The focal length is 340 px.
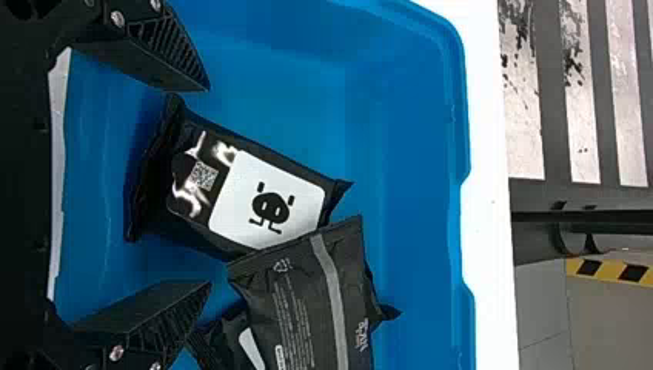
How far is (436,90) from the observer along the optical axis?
10.19 inches

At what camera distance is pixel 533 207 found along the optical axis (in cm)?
179.9

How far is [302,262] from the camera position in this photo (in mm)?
199

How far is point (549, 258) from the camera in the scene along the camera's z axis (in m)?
1.855

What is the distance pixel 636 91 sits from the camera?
275.7 cm

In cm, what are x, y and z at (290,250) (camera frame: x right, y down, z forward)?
(-2.4, 3.9, 19.3)

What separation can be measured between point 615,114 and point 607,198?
26.80 inches

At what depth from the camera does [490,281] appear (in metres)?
0.369

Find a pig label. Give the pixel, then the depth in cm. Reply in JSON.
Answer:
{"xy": [270, 204], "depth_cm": 21.1}

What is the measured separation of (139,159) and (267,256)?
0.305 feet

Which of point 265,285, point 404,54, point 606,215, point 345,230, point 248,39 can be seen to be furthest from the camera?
point 606,215

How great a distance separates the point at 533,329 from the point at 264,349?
1.977 meters

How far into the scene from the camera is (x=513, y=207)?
5.585 ft

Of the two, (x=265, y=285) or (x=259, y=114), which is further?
(x=259, y=114)

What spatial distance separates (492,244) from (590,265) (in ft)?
6.426

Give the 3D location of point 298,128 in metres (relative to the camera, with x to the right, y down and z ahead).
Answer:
(-0.026, -0.043, 0.262)

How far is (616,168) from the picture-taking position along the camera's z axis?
242.5 centimetres

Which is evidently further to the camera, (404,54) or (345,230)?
(404,54)
